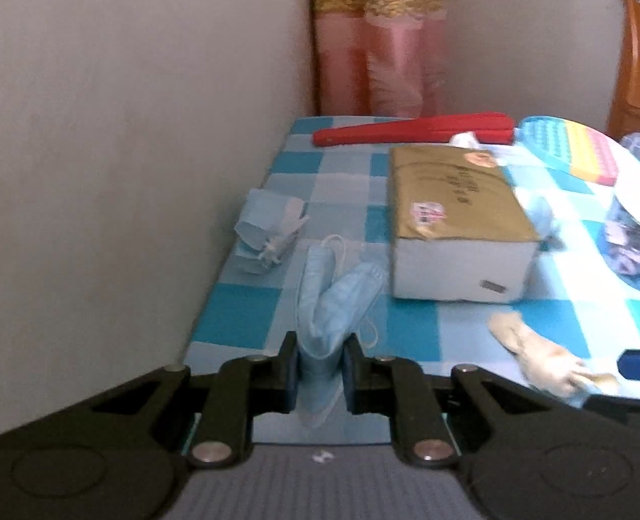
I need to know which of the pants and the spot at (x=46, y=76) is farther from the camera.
Not in the image.
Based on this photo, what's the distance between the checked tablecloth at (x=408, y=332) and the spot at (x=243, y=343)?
About 10.9 cm.
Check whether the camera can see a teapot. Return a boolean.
False
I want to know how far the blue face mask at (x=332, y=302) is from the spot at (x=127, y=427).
About 9.9 cm.
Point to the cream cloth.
(x=539, y=357)
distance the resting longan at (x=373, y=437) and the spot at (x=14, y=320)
Not in the image.
